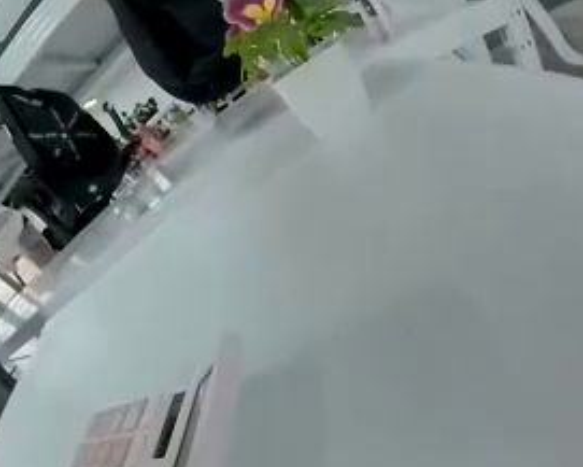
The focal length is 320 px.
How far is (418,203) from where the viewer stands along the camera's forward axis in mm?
189

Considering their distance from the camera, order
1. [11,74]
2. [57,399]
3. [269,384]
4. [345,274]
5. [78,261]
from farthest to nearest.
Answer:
[78,261] → [11,74] → [57,399] → [345,274] → [269,384]

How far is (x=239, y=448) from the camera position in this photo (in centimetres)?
11.6

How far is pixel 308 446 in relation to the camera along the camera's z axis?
10.6 centimetres

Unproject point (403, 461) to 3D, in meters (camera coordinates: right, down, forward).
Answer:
(0.040, 0.066, 0.090)

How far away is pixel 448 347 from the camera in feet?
0.384

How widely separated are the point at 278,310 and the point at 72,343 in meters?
0.287

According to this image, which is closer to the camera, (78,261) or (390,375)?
(390,375)

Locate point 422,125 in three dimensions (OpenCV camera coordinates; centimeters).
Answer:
(9.5, -7.7, 25.1)

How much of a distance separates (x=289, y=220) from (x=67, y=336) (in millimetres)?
314

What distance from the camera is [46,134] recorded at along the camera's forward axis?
1.440 ft

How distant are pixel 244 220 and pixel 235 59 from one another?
1.075 ft

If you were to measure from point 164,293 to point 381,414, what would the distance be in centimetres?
21.5

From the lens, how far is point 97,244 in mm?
722

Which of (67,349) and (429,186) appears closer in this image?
(429,186)

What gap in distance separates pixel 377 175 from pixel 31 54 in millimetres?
560

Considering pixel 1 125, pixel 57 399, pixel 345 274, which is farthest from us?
pixel 1 125

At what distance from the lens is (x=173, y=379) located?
17.0cm

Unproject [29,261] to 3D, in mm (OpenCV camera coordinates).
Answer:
(-1959, 96, 1970)

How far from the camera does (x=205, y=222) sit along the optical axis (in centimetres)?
33.7

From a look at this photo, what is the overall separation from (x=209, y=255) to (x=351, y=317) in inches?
6.19

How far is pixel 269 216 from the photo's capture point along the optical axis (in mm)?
268

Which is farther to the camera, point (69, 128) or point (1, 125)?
point (1, 125)
